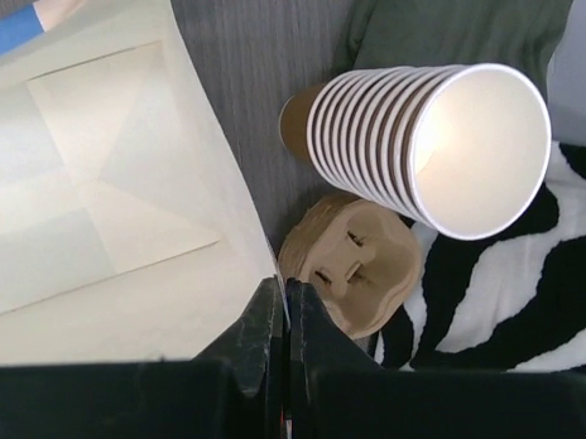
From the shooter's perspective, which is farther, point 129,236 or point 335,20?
point 335,20

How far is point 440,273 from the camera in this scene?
458 mm

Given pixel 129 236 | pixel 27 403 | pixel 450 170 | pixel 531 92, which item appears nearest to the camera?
pixel 27 403

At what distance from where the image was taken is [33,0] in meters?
0.341

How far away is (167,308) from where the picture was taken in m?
0.380

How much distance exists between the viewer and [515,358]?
40.4cm

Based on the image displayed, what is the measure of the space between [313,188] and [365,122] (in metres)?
0.186

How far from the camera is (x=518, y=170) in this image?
0.877ft

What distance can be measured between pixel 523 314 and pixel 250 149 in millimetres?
269

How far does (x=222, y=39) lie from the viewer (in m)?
0.400

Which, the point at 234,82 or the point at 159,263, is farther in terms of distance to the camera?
the point at 234,82

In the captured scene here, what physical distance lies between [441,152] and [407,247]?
0.377 feet

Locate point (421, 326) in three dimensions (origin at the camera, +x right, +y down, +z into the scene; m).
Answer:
(0.124, 0.104, 0.475)

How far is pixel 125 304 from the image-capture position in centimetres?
37.6

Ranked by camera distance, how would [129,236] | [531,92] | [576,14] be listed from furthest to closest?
[576,14], [129,236], [531,92]

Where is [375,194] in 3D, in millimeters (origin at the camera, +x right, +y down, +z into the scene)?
(49, -14, 293)

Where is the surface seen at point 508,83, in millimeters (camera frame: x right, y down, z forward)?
(109, -69, 249)

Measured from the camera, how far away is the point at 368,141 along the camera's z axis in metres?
0.274

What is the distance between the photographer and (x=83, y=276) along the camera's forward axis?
0.373 m

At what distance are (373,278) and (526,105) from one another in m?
0.222

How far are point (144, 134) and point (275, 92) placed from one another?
0.130 m

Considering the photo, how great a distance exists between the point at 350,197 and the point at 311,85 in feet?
0.371

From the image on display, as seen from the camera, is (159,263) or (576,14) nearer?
(159,263)
